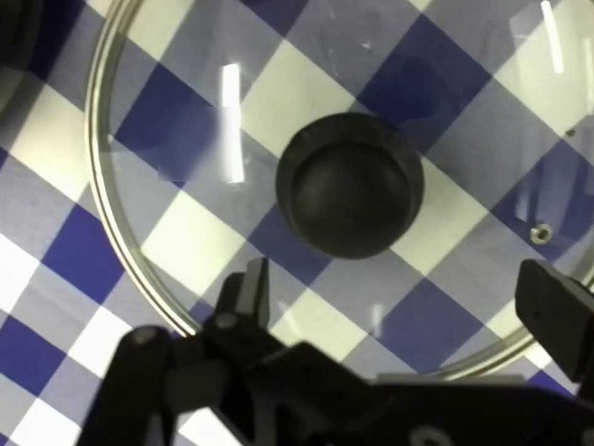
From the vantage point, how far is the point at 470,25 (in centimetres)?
19.0

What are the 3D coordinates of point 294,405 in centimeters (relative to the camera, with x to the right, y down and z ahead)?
(0.0, 3.5, 8.6)

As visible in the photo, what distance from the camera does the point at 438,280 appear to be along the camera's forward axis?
9.01 inches

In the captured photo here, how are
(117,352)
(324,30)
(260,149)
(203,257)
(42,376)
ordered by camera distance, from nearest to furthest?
(117,352) < (324,30) < (260,149) < (203,257) < (42,376)

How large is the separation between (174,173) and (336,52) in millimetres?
97

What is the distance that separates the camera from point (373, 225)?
0.163 meters

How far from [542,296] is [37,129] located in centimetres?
23.7

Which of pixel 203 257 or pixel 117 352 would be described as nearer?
pixel 117 352

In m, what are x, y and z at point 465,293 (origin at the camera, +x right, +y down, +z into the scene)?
(0.086, 0.036, 0.229)

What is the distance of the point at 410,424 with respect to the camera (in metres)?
0.075

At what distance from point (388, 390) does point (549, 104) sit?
0.538 ft

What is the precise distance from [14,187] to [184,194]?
0.093 m

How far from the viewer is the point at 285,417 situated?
97 millimetres

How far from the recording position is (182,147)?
22.3 centimetres

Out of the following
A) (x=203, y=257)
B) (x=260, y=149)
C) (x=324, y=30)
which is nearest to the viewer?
(x=324, y=30)

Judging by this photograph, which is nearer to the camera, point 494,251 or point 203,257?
point 494,251

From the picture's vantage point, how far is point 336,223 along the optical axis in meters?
0.164

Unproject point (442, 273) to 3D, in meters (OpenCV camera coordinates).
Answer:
(0.073, 0.025, 0.227)

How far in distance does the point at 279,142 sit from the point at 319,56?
4.2cm

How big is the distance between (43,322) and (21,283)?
0.026m

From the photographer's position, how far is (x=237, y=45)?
0.204 metres

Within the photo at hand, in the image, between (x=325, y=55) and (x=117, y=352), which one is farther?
(x=325, y=55)

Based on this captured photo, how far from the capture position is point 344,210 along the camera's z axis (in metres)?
0.162
